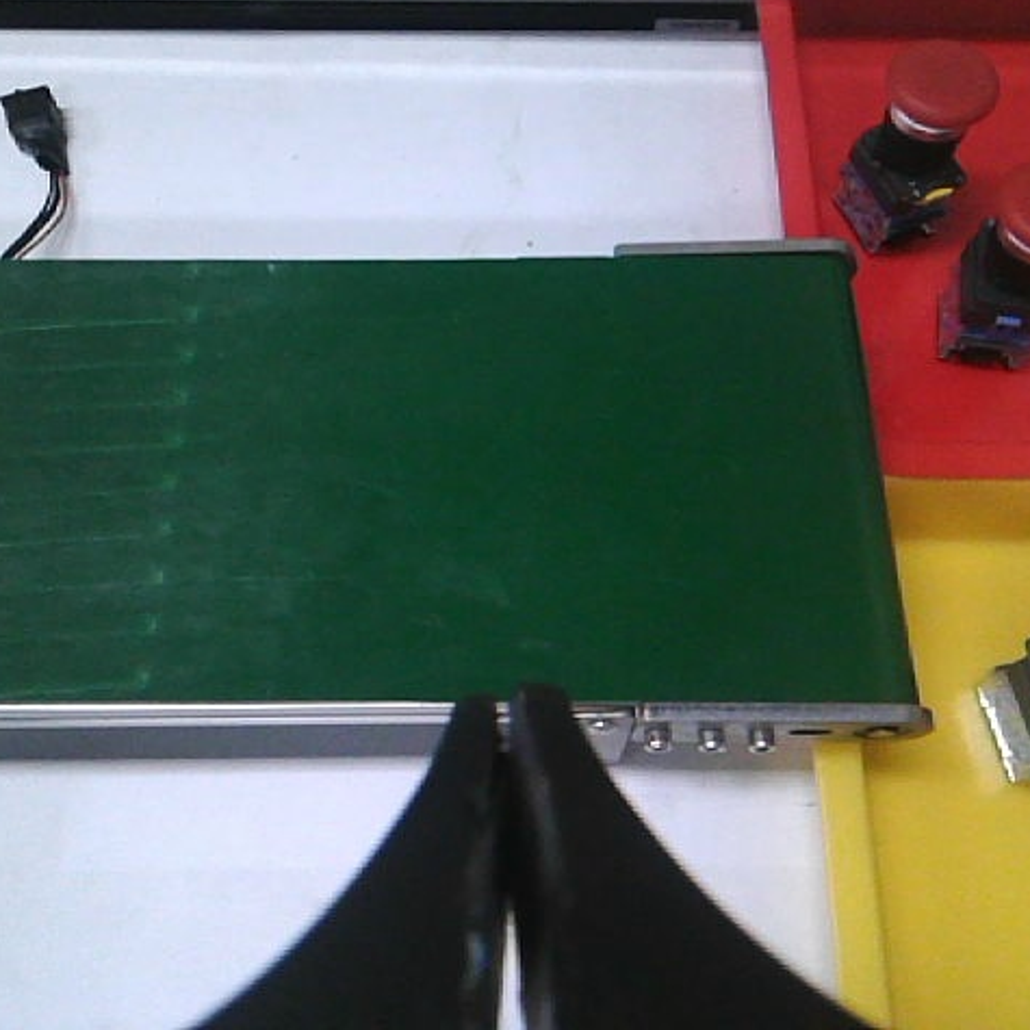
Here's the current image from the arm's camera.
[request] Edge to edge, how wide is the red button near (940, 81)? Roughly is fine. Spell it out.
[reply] Four centimetres
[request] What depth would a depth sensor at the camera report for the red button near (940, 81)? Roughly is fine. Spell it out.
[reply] Thirty-seven centimetres
